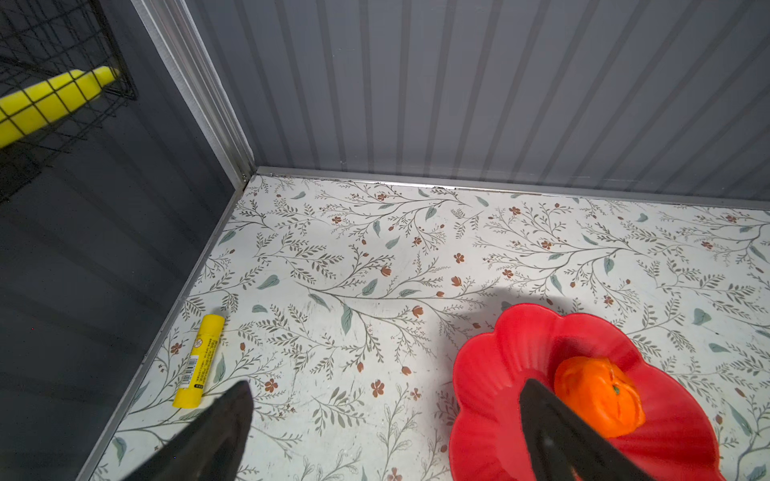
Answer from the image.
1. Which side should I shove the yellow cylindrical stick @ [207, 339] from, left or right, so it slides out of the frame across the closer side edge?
right
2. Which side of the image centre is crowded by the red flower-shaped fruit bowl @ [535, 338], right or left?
right
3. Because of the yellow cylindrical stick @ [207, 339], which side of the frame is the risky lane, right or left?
left
